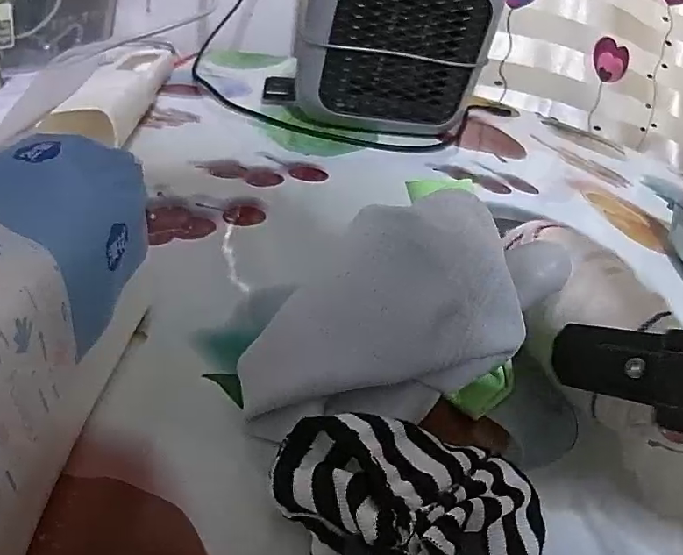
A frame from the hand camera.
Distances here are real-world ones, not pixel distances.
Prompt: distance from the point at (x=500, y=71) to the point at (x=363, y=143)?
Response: 26.3 cm

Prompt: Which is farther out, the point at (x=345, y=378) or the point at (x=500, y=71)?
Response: the point at (x=500, y=71)

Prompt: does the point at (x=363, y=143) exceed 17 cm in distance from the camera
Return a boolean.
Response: true

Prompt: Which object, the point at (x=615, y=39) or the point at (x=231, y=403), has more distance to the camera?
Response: the point at (x=615, y=39)

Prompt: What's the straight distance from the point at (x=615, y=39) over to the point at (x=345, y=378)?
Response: 53.0 cm

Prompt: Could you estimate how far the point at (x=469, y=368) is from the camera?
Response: 14.2 cm

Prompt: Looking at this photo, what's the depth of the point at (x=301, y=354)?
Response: 14.1 cm

